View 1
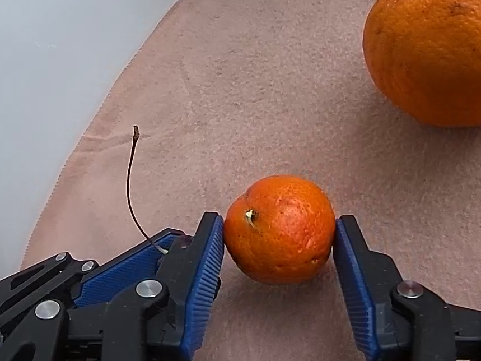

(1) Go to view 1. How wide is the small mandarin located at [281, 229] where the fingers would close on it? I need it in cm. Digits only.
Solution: 3.8
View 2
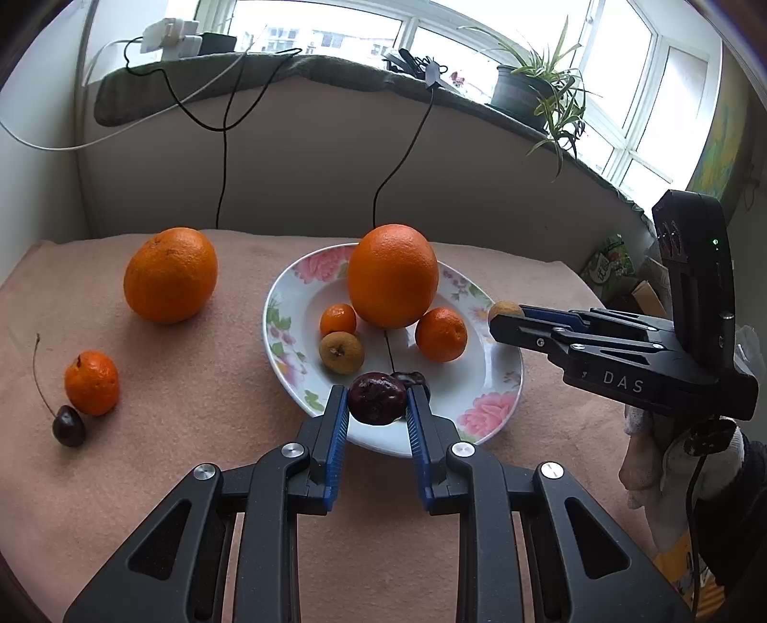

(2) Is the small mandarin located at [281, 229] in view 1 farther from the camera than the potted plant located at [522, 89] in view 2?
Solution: No
